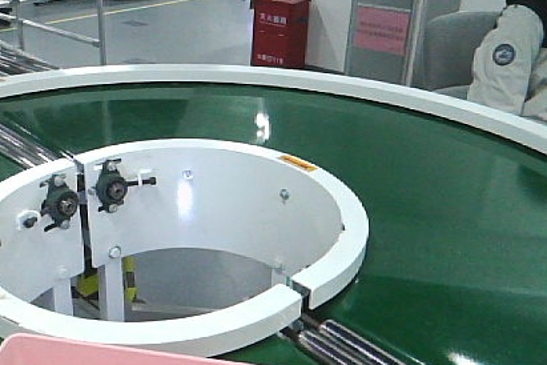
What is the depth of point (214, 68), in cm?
174.1
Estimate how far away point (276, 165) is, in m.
1.210
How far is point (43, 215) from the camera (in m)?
1.145
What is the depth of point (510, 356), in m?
0.786
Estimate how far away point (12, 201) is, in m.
1.085
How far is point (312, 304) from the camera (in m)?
0.854
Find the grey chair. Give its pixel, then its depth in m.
(451, 39), 2.229 m
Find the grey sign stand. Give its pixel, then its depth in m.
(387, 24), 3.314 m
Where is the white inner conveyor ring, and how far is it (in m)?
(186, 243), 1.356 m
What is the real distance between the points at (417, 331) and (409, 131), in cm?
81.6
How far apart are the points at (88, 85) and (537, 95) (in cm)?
127.0
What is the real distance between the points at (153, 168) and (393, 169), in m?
0.461
